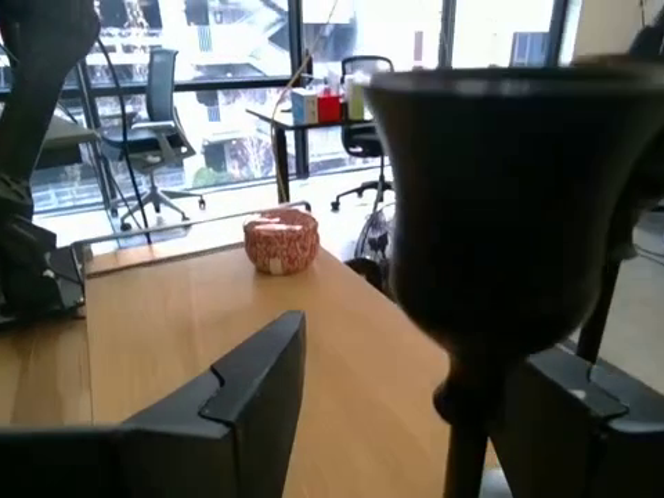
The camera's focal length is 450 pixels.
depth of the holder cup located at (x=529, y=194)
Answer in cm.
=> Around 6 centimetres
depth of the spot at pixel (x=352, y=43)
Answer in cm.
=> Around 384 centimetres
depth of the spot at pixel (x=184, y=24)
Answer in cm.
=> Around 318 centimetres
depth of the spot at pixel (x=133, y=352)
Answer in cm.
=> Around 28 centimetres
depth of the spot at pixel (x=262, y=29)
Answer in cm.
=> Around 342 centimetres
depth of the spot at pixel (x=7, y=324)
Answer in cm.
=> Around 55 centimetres
